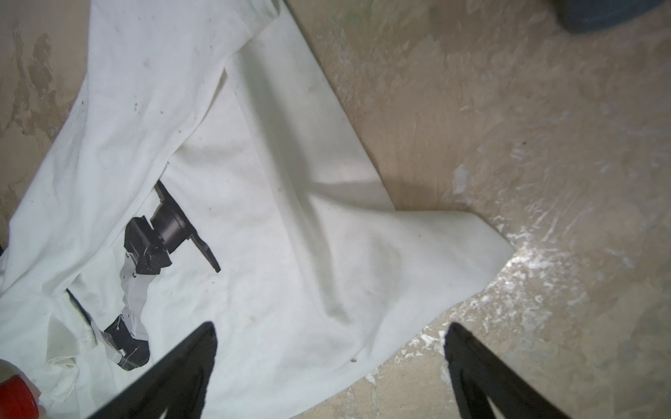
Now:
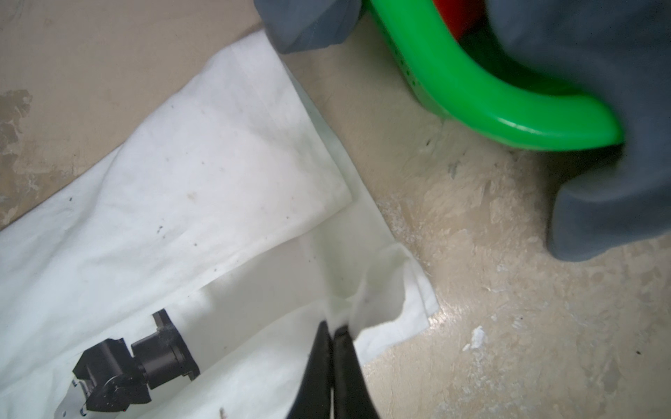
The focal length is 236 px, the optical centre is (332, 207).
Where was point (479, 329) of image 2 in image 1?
[461, 168]
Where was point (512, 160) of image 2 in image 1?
out of view
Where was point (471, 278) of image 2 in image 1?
[445, 101]
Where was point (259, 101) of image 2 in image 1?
out of view
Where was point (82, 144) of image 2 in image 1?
[85, 67]
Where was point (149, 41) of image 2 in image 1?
out of view
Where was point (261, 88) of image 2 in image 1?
out of view
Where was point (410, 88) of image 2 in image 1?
out of view
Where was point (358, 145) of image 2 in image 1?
out of view
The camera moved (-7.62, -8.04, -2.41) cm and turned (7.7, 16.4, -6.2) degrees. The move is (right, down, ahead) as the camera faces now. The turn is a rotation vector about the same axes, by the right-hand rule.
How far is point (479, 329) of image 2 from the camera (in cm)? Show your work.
In image 1: (461, 168)
Lens distortion: small, but non-square pixels can throw off triangulation
Estimated depth ≈ 17.6 cm
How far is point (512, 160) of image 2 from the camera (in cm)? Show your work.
In image 1: out of view, so can't triangulate
Estimated depth ≈ 17.0 cm
